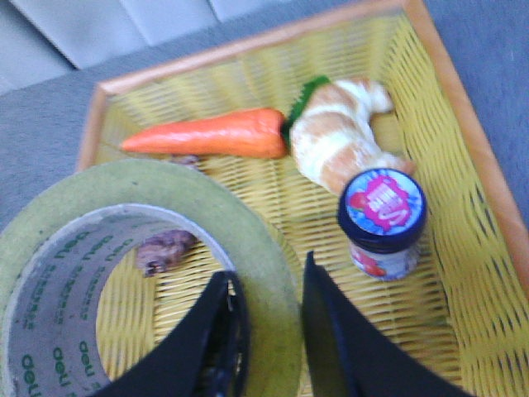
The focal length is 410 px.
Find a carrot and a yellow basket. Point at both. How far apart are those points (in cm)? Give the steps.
Carrot: at (207, 135), depth ~ 32.7 cm
Yellow basket: at (248, 50), depth ~ 32.8 cm
Offset across the image ~ 7.6 cm
Depth offset = 32.8 - 32.7 = 0.1 cm
Distance = sqrt(offset across the image**2 + depth offset**2) = sqrt(7.6**2 + 0.1**2) = 7.6 cm
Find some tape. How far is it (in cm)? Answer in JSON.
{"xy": [158, 198], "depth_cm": 10.5}
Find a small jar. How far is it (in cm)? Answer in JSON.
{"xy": [382, 217], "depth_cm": 21.8}
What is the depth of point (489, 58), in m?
0.341
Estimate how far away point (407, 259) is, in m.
0.250
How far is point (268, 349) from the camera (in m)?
0.094
